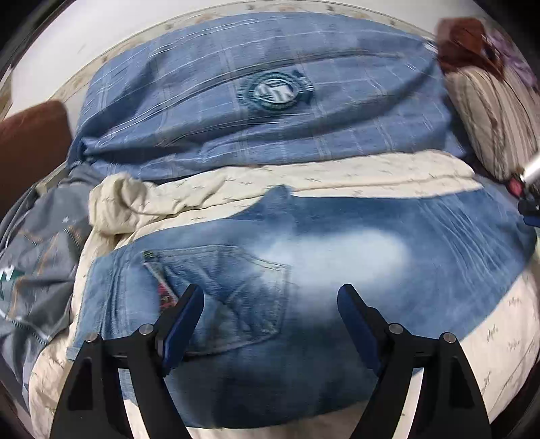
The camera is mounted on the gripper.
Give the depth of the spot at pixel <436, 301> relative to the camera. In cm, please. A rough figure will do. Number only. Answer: 13
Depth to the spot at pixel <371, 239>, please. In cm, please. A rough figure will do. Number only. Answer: 20
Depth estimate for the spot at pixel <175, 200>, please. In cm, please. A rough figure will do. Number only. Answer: 33
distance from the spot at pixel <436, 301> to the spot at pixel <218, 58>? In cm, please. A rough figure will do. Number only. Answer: 55
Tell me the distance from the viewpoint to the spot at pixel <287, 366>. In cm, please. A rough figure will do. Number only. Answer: 11
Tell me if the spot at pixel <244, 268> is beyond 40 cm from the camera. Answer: no
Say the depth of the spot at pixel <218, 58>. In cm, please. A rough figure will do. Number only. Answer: 33
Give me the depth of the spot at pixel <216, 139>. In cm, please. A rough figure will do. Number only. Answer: 37
